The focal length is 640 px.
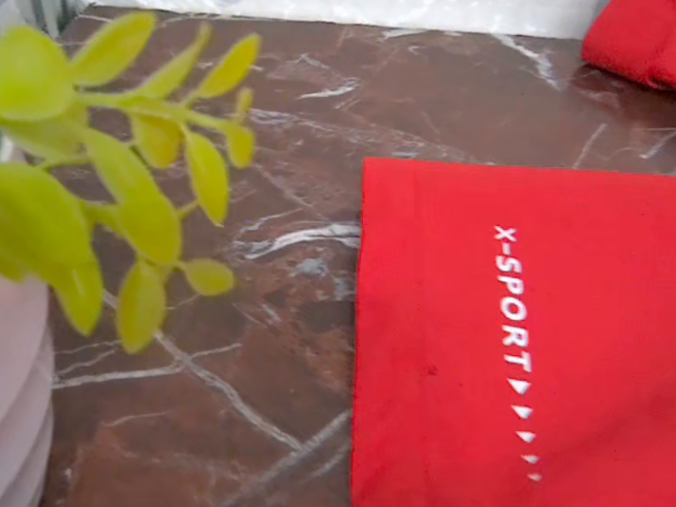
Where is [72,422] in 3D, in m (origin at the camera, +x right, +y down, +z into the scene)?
(-0.091, 0.054, 0.206)

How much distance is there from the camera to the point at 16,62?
0.244 feet

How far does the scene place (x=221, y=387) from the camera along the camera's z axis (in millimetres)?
222

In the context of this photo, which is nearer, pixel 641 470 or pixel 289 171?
pixel 641 470

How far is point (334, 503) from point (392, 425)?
0.03m

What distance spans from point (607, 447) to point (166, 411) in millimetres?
137

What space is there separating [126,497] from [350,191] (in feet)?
0.54

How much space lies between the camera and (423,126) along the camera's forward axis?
34.3 cm

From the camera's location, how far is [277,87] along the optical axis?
36.2 cm

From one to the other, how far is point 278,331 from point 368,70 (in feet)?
0.63

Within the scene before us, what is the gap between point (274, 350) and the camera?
0.24 meters

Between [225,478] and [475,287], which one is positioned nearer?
[225,478]

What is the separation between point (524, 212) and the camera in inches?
10.59

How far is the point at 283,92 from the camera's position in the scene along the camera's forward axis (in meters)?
0.36

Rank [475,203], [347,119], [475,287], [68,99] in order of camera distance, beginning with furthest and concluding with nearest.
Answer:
[347,119]
[475,203]
[475,287]
[68,99]

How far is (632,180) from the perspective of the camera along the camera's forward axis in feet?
0.93

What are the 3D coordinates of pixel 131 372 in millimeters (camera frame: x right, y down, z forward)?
(-75, 40, 222)

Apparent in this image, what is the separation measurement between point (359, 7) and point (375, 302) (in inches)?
11.06

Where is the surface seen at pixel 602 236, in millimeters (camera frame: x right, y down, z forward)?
(97, -6, 266)

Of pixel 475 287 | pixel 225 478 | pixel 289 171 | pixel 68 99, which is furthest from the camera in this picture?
pixel 289 171

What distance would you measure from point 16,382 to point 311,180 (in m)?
0.19

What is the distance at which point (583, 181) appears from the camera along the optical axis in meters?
0.28

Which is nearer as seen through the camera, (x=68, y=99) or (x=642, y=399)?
(x=68, y=99)
